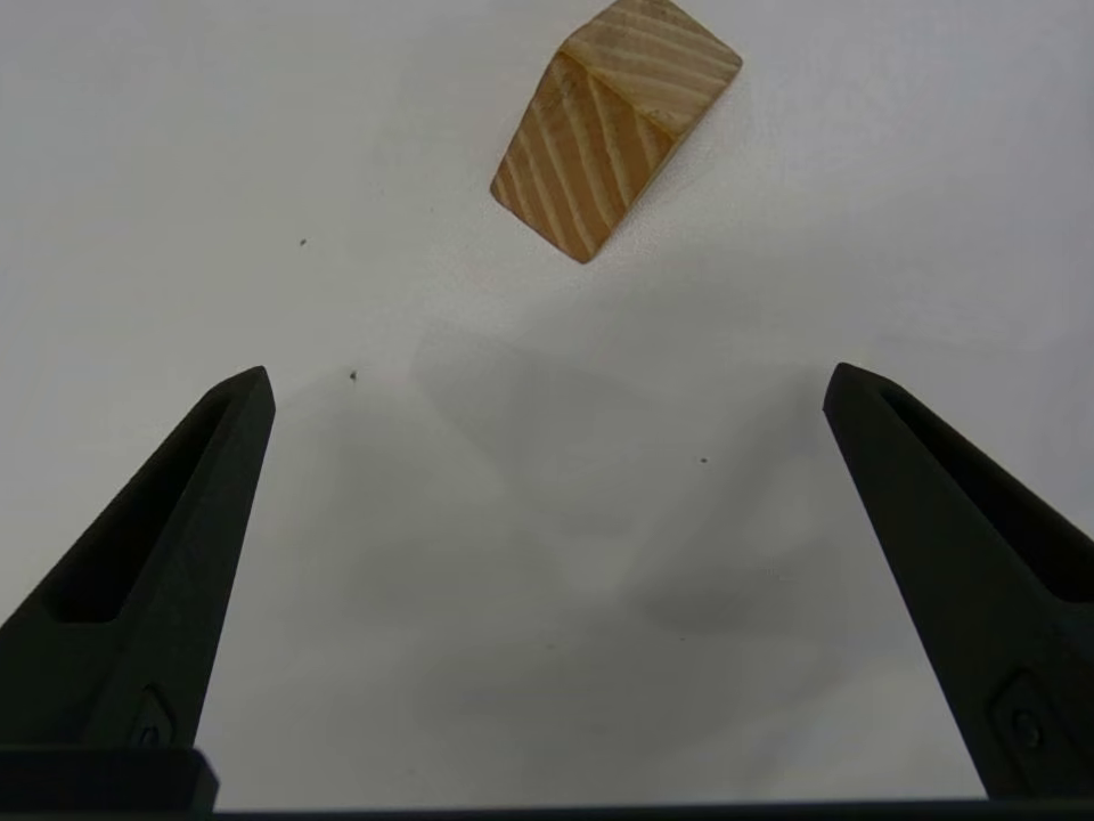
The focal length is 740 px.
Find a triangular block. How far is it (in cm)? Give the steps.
Pixel: (615, 161)
Opposite edges: (544, 70), (664, 164)
Span in the image = √((664 - 544)² + (164 - 70)²) = 152 px
True span ≈ 2.6 cm
Depth = focal length · true span / span in the image = 740 · 2.6 / 152 = 12.7 cm
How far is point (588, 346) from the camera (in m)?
0.149
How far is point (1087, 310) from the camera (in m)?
0.138
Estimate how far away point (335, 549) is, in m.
0.160
